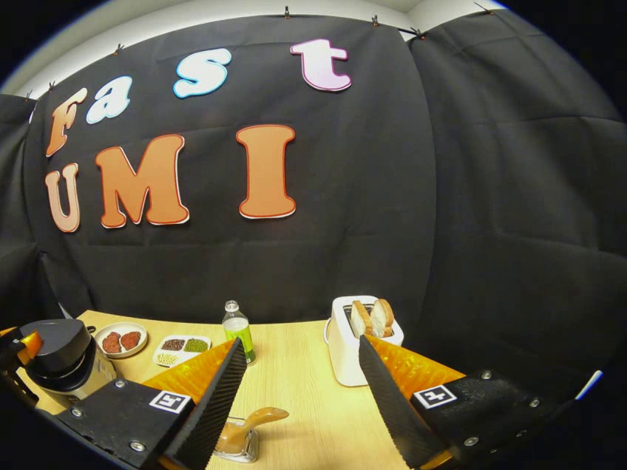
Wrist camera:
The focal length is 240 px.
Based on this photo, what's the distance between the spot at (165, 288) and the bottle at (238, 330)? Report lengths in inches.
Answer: 15.5 in
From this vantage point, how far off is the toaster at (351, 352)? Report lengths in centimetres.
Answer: 38.9 cm
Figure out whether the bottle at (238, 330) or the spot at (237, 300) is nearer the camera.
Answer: the bottle at (238, 330)
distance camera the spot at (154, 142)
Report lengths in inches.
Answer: 22.3 in
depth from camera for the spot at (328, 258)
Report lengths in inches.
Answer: 29.0 in
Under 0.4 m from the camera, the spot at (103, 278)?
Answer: no
